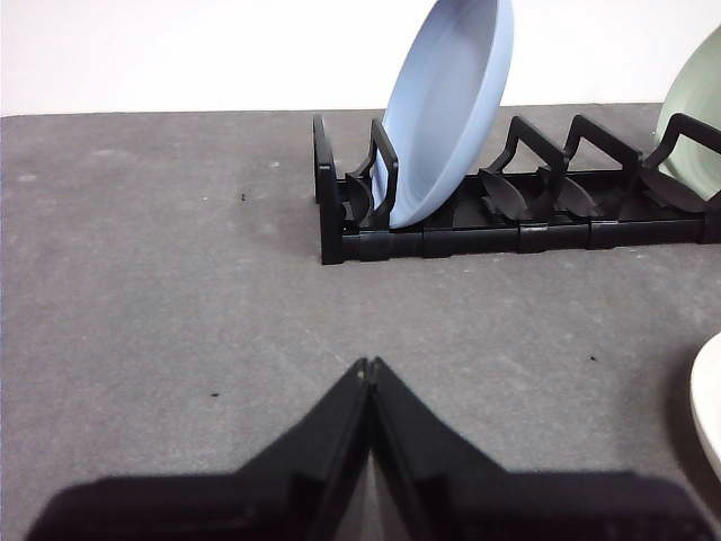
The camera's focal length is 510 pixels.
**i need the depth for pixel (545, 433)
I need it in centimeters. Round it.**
Approximately 26cm.

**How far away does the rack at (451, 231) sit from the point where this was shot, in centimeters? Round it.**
39cm from the camera.

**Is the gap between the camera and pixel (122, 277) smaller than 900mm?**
Yep

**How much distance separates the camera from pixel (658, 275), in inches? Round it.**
The camera is 15in from pixel (658, 275).

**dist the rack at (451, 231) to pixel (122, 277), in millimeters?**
240mm

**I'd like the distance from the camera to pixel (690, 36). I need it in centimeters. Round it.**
75cm.

